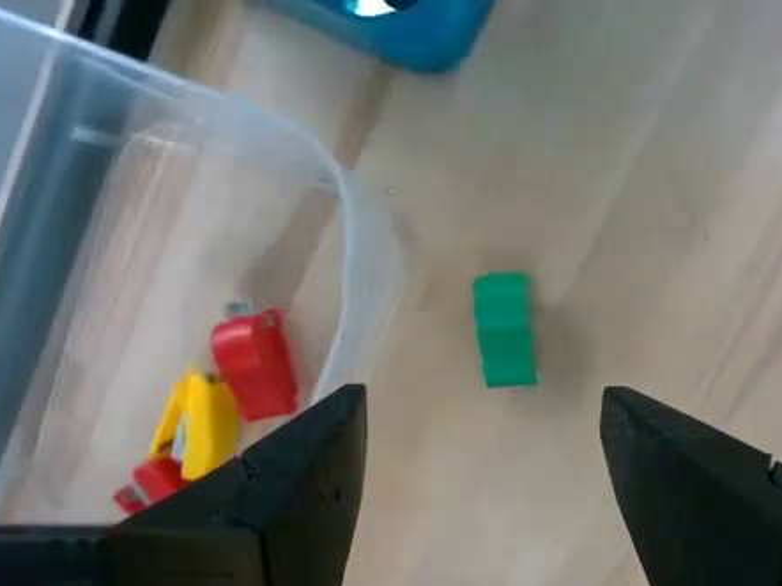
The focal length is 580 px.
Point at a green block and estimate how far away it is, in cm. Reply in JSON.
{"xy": [499, 291], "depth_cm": 18.3}
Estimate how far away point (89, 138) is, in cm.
21.8
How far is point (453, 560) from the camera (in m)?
0.213
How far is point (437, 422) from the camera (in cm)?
21.0
